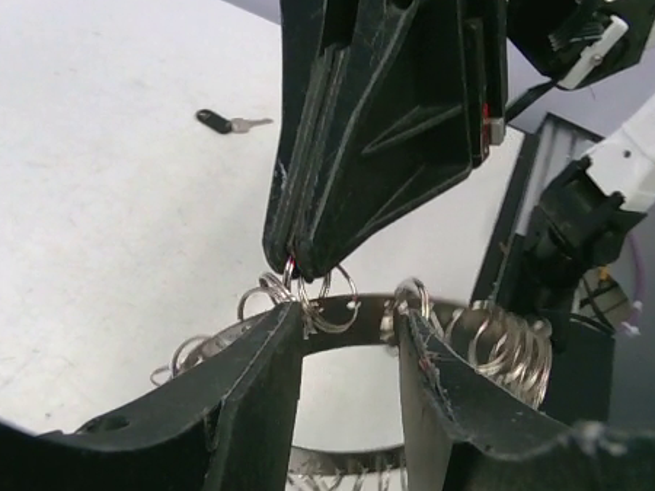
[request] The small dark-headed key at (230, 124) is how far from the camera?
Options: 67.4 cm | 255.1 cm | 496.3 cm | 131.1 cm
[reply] 67.4 cm
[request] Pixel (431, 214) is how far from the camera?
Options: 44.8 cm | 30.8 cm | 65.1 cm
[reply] 65.1 cm
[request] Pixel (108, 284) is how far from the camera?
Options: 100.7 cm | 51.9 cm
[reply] 51.9 cm
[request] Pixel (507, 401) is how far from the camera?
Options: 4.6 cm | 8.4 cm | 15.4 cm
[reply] 8.4 cm
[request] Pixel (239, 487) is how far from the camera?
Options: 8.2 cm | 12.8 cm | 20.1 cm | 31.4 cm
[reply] 8.2 cm
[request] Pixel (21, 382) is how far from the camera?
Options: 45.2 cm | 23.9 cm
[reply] 45.2 cm
